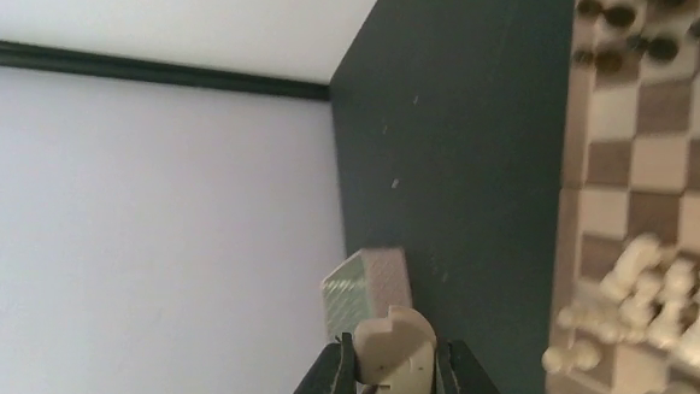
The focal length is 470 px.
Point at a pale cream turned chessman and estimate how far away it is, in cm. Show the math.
Location: (641, 256)
Endpoints: (604, 296), (657, 238)
Apparent size = sqrt((657 - 604)**2 + (296 - 238)**2) = 79 px
True size ~ 4.2 cm
Depth = focal length * true size / apparent size = 470 * 4.2 / 79 = 25.0 cm
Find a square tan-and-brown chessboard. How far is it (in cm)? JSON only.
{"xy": [668, 142], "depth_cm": 24.3}
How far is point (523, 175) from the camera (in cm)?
37.8
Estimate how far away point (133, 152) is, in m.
0.738
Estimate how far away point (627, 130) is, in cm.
26.4
